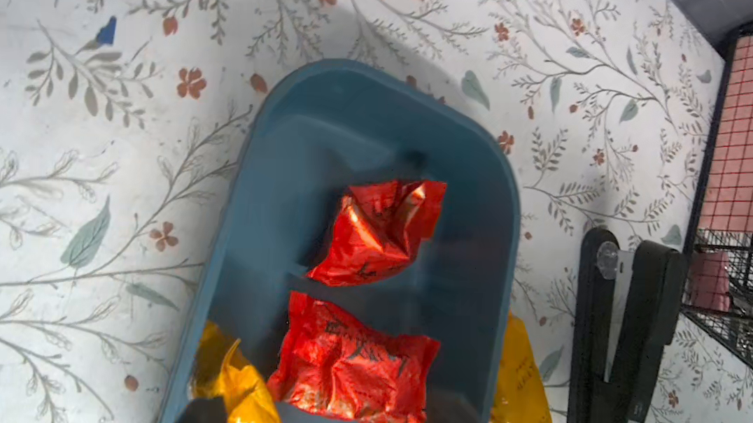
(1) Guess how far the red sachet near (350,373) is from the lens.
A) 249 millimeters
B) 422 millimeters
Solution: A
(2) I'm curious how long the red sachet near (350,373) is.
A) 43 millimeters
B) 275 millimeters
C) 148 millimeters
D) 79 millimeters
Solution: D
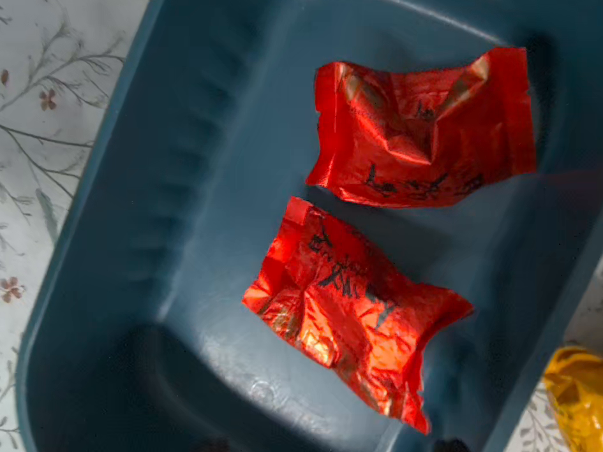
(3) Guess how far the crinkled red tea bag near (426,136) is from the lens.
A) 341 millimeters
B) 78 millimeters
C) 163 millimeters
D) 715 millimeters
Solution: C
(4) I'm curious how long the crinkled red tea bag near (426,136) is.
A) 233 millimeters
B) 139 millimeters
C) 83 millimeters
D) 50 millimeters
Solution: C
